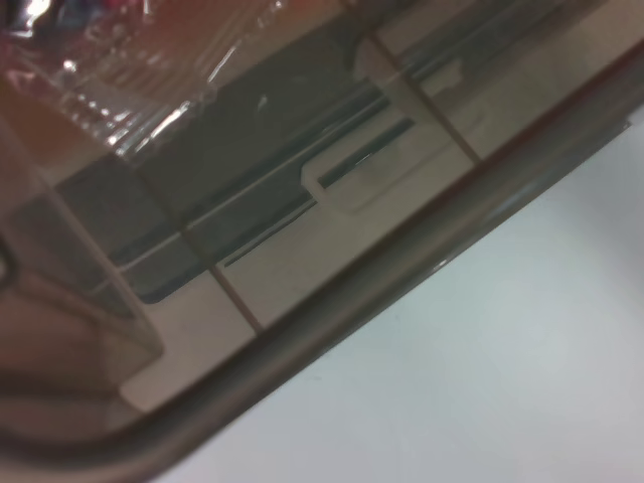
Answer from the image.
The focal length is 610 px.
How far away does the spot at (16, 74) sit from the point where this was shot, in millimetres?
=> 95
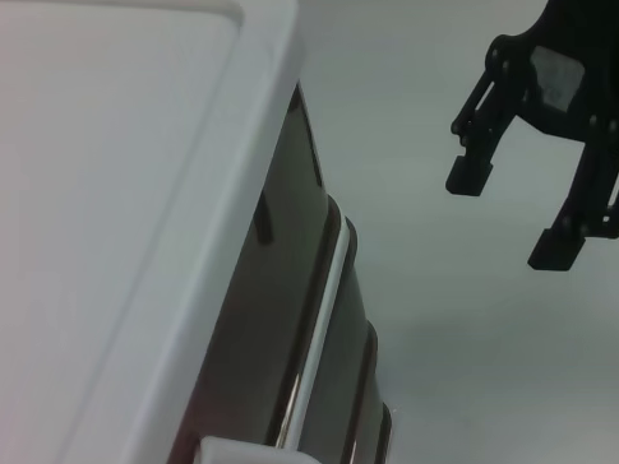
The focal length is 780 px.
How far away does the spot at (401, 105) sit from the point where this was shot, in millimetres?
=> 704
